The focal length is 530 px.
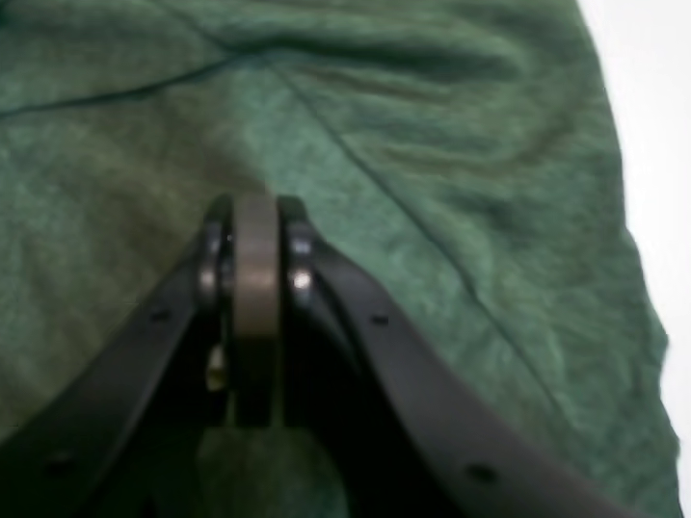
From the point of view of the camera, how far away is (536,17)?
139 mm

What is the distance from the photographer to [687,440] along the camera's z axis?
161 mm

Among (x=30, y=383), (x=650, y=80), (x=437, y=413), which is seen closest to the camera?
(x=437, y=413)

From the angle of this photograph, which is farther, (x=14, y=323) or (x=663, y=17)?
(x=663, y=17)

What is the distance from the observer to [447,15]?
5.38 inches

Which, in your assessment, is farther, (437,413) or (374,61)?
(374,61)

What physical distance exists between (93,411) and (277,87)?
3.69 inches

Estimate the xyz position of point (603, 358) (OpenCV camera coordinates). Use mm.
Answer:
(60, 24, 134)

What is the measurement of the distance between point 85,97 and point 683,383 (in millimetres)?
178

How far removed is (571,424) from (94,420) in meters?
0.11

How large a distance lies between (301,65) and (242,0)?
0.02 metres

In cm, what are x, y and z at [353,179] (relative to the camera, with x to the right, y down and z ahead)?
(0.1, -1.9, 13.2)

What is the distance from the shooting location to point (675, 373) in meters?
0.16

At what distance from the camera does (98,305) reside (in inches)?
4.66

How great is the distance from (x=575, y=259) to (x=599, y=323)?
16mm

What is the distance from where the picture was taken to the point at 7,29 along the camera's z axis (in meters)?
0.12

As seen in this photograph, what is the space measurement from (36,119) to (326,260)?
8.3 cm

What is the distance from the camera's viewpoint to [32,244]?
4.64 inches

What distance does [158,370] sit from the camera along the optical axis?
0.07m

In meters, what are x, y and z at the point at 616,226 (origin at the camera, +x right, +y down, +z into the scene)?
(0.065, -0.008, 0.140)

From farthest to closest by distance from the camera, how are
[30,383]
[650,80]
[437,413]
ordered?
1. [650,80]
2. [30,383]
3. [437,413]

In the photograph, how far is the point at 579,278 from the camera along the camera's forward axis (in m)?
0.14
